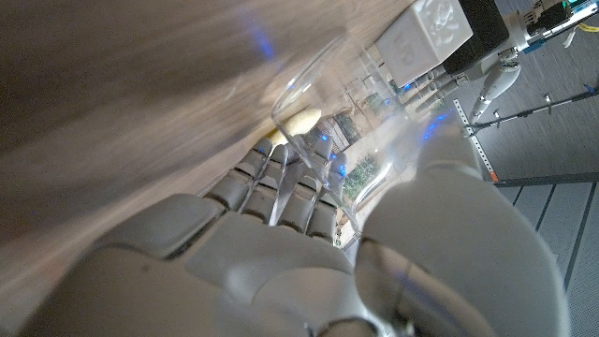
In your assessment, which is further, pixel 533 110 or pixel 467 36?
pixel 533 110

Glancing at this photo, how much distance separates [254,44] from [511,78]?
52.0 cm

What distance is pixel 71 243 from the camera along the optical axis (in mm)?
118

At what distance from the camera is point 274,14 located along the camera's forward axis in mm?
61

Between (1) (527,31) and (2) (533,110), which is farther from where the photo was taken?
(2) (533,110)

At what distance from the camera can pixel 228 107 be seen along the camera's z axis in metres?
0.100

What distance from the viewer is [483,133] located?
1937mm

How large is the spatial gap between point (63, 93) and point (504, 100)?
7.997 ft

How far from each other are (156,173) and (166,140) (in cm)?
3.7

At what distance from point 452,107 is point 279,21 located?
2.485 meters

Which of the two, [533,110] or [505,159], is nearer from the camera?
[533,110]

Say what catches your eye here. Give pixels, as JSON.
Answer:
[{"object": "clear beaker", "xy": [348, 123]}]

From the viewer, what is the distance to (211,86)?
71mm

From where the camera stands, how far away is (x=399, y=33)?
20.1 centimetres

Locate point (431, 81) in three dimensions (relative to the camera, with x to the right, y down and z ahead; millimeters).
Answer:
(288, -194, 465)

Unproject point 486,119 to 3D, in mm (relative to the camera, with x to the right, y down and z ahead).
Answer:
(1640, -468, 1863)

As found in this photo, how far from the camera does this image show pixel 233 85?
0.272 ft

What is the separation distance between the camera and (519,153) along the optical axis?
6.003 ft
